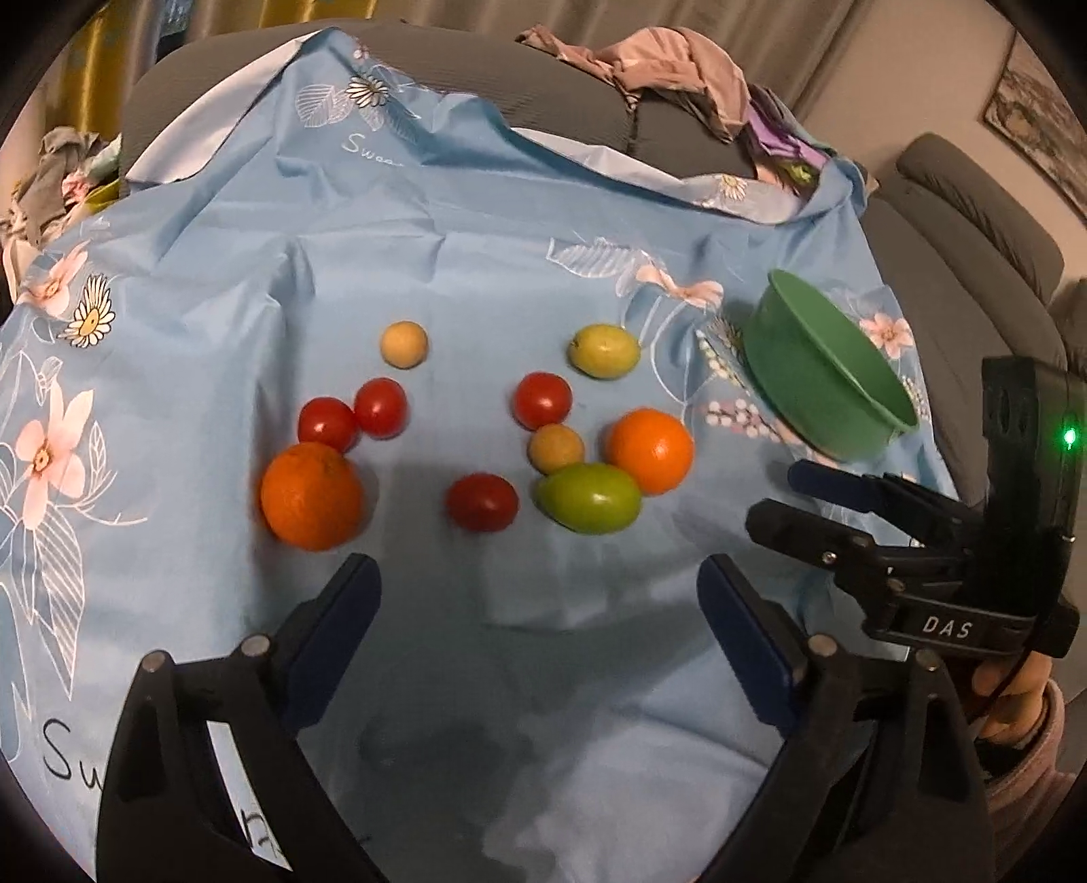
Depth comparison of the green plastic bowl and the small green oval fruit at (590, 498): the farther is the green plastic bowl.
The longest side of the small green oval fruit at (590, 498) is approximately 0.047 metres.
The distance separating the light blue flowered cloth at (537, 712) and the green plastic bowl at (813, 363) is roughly 0.289 metres.
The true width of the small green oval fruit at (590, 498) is 0.031 metres.
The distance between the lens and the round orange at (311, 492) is 0.127 metres.
